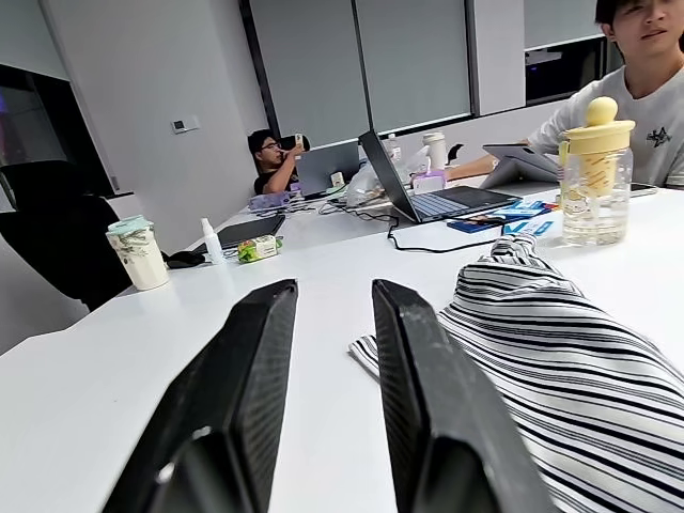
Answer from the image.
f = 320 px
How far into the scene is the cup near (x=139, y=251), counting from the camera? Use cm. Approx. 64.9 cm
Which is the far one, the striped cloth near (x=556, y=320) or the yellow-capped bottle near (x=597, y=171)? The yellow-capped bottle
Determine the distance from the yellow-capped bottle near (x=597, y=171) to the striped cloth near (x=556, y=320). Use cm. Approx. 29.9 cm
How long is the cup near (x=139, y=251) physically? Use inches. Approx. 5.9 in
